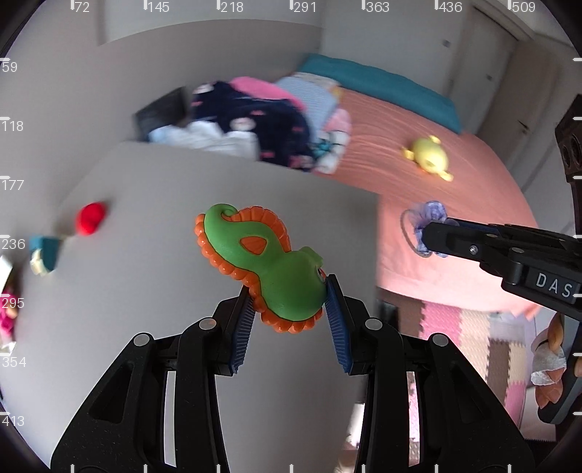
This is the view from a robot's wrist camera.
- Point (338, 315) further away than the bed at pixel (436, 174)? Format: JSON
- {"value": false}
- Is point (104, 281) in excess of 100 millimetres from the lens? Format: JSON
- {"value": true}
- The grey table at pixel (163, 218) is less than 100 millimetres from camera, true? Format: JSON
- {"value": false}
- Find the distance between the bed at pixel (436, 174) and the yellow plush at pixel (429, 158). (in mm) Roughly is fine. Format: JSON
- {"value_mm": 113}
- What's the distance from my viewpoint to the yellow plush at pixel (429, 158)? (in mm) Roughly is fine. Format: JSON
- {"value_mm": 810}
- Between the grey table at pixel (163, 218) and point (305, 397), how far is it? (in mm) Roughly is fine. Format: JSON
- {"value_mm": 237}
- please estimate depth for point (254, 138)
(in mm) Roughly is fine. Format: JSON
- {"value_mm": 438}
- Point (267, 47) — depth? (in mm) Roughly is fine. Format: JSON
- {"value_mm": 773}
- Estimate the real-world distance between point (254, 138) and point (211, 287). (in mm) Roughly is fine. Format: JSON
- {"value_mm": 347}
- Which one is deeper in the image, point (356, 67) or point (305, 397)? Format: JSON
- {"value": "point (356, 67)"}
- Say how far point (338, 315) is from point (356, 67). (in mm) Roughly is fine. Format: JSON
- {"value_mm": 1887}
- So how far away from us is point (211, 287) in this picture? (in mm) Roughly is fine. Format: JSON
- {"value_mm": 195}
